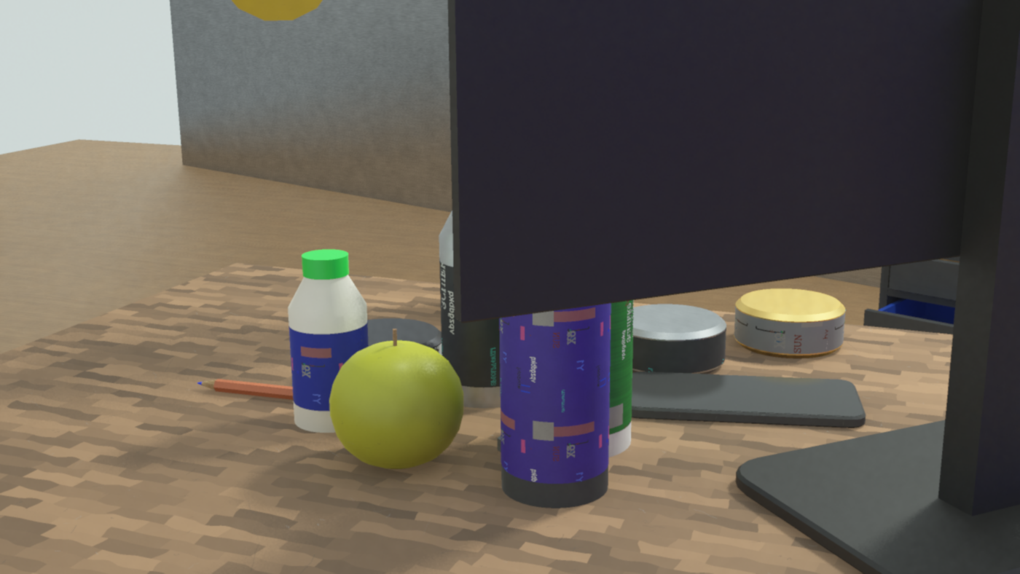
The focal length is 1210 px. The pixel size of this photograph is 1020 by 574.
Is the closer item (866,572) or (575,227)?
(575,227)

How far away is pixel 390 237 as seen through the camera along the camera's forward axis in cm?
425.2

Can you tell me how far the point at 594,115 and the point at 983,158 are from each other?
0.714ft

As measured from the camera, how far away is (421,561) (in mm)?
620

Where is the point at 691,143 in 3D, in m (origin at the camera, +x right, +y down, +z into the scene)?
(0.082, -0.065, 0.549)

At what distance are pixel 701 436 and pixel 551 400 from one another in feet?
0.52

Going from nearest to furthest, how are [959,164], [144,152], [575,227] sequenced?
[575,227] → [959,164] → [144,152]

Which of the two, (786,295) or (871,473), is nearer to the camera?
(871,473)

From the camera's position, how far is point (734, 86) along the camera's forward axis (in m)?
0.55

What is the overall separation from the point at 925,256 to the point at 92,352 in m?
0.64

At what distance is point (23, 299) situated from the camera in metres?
3.51

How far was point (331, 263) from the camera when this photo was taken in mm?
774

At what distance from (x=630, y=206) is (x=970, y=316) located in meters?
0.21

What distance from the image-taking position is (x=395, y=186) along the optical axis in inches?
191.17

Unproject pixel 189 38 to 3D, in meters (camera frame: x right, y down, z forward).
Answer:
(-1.483, -1.150, 5.592)

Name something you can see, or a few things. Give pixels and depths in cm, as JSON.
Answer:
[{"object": "bottle", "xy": [323, 334], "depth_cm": 77.4}]

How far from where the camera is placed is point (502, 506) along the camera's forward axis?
682 mm

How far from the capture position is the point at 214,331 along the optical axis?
101.2 centimetres
